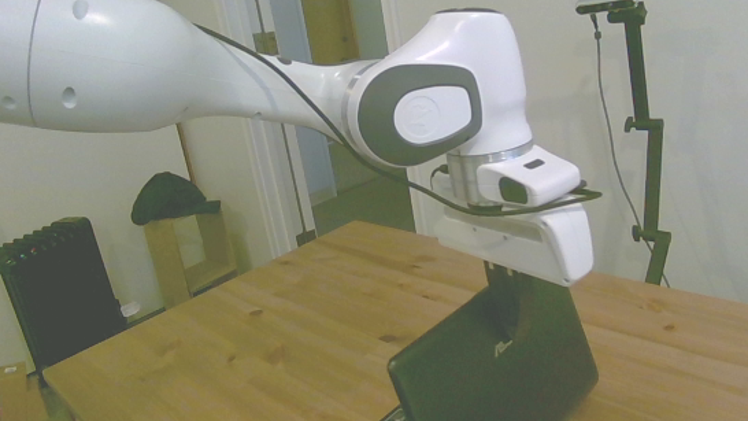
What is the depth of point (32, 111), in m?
0.35
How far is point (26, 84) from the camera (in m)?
0.33
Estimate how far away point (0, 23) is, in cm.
31.6
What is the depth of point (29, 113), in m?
0.35
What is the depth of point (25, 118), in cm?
34.9
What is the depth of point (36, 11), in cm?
33.1
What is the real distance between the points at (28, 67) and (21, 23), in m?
0.03
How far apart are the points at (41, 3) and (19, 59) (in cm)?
4.3
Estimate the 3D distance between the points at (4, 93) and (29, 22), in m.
0.05
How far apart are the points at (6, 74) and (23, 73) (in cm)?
0.9
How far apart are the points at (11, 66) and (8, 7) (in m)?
0.04
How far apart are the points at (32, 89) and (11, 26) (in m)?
0.04
